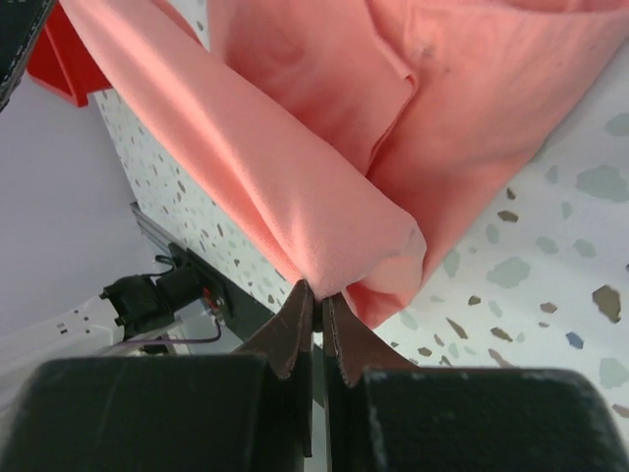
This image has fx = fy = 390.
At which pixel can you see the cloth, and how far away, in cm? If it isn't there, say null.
[296, 188], 14.6 centimetres
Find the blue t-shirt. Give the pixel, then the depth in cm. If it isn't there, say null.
null
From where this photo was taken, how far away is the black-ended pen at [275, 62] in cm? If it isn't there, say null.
null
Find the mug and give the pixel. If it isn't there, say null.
null
